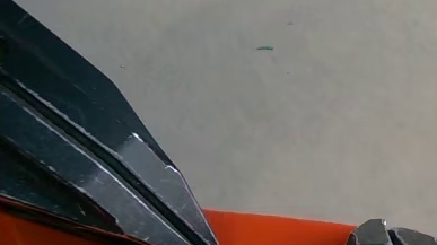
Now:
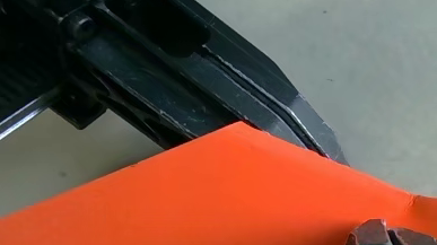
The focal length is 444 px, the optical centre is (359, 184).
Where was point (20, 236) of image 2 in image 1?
out of view
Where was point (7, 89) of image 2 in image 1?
out of view
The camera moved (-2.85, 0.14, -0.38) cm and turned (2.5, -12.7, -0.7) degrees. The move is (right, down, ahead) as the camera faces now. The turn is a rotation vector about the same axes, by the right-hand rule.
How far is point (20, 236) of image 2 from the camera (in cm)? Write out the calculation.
In image 1: out of view, so can't triangulate
Depth by eye ≈ 9.5 cm
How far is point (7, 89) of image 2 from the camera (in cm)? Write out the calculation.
In image 1: out of view, so can't triangulate
Depth by eye ≈ 9.3 cm
